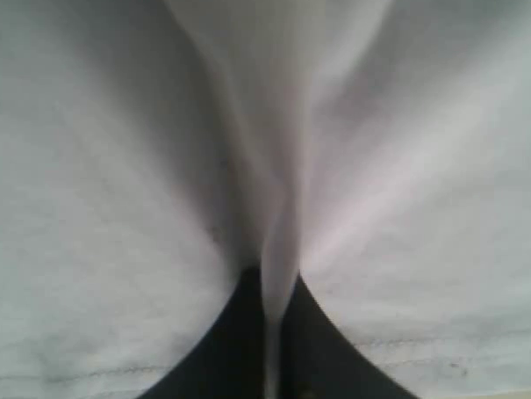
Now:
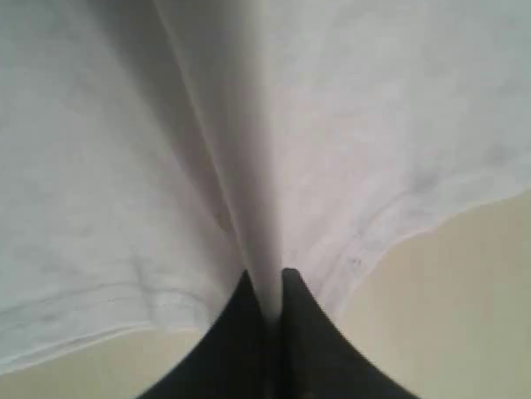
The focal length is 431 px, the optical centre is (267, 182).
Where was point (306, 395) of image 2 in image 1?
on the gripper
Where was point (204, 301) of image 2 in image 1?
hidden
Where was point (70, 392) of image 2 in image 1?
out of view
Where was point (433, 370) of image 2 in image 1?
out of view
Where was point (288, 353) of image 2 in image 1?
on the gripper
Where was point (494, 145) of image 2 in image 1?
out of view
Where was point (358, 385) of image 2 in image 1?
on the gripper
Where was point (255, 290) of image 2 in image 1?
on the gripper
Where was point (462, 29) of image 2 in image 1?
out of view
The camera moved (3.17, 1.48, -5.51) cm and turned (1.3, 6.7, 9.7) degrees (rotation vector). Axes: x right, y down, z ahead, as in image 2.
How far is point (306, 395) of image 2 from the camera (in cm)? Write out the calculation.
Match in image 1: it moves with the camera, so can't triangulate
Depth by eye ~ 6.3 cm
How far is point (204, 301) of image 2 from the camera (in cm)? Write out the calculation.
Match in image 1: hidden, so can't triangulate
Depth by eye ~ 18.3 cm
